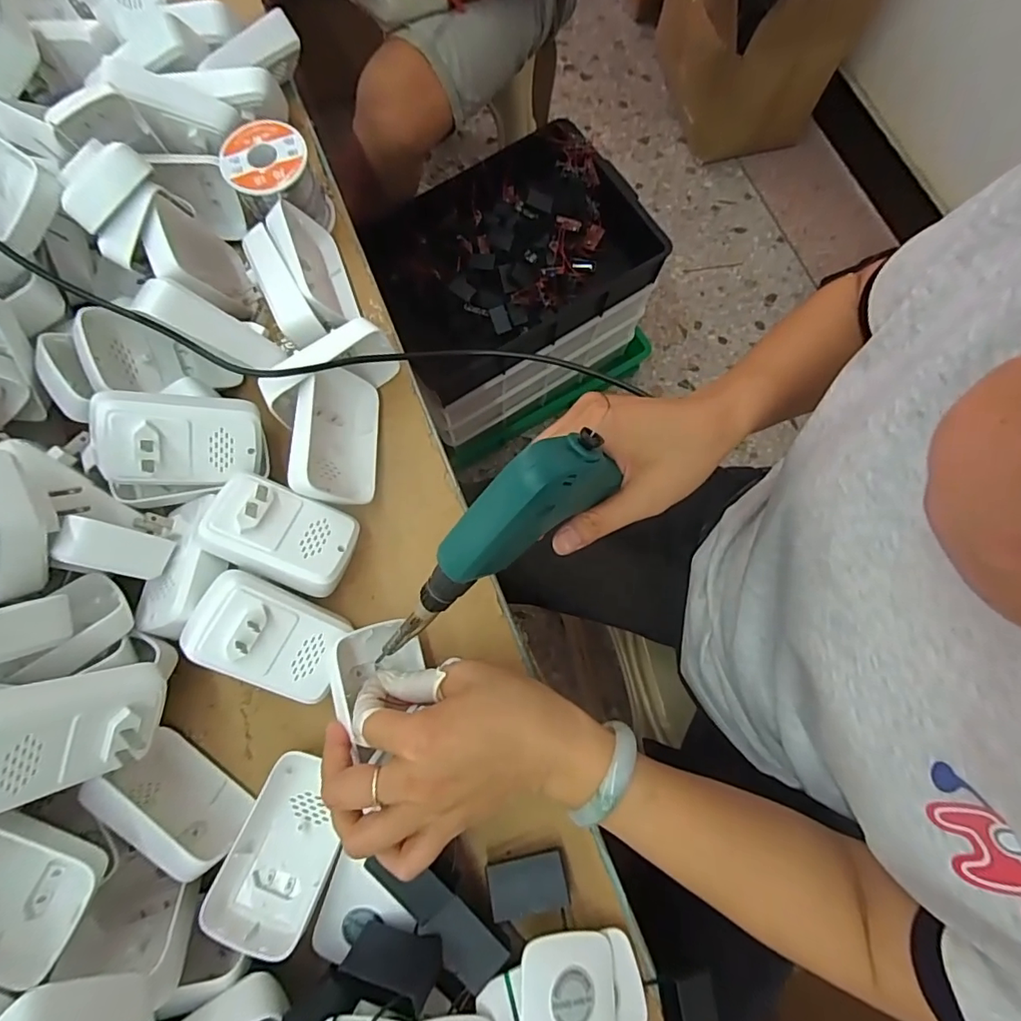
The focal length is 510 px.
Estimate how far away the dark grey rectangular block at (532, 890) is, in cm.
31.5
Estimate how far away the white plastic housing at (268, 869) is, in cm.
31.4
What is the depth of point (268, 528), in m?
0.324
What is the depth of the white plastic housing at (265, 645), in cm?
31.9
